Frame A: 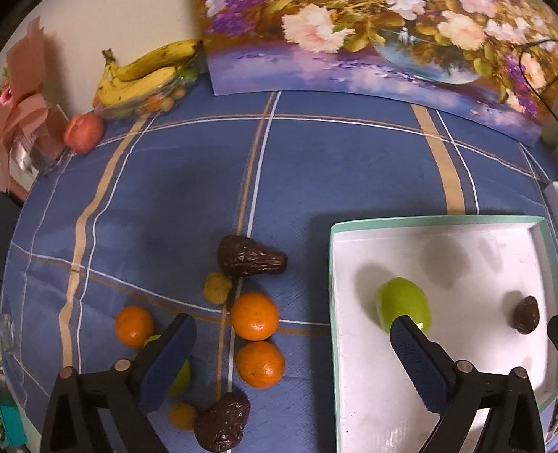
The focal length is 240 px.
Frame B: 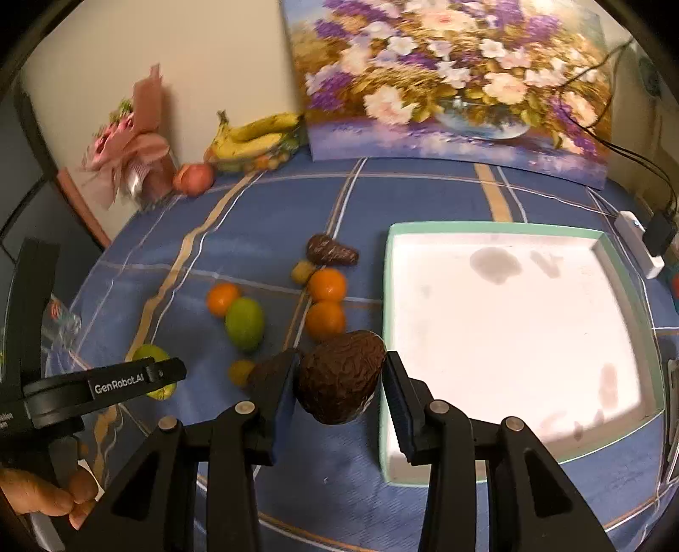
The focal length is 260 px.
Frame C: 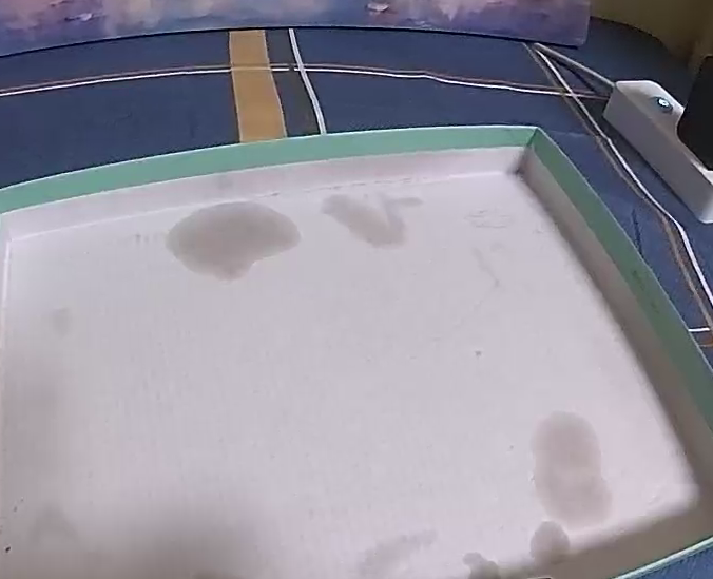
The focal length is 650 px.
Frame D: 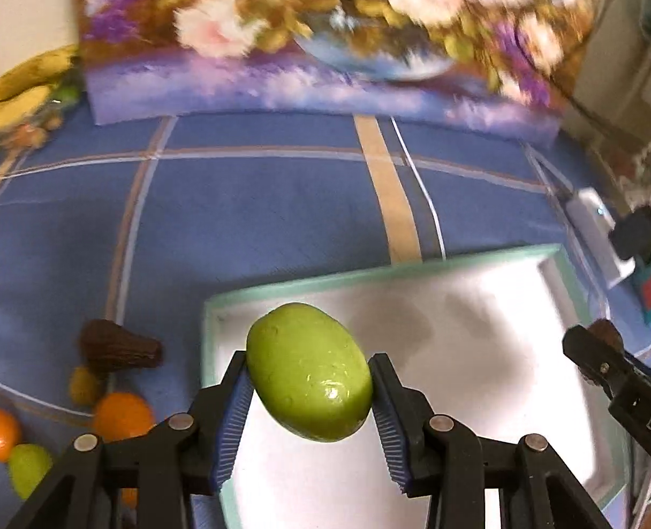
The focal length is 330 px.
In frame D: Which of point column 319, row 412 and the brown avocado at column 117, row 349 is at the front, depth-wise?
Point column 319, row 412

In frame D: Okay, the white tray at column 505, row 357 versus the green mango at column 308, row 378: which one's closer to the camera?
The green mango

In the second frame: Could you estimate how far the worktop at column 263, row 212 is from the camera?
About 355 mm

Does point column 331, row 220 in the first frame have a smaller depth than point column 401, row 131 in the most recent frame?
Yes

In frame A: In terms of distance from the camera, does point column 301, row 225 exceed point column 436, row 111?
No

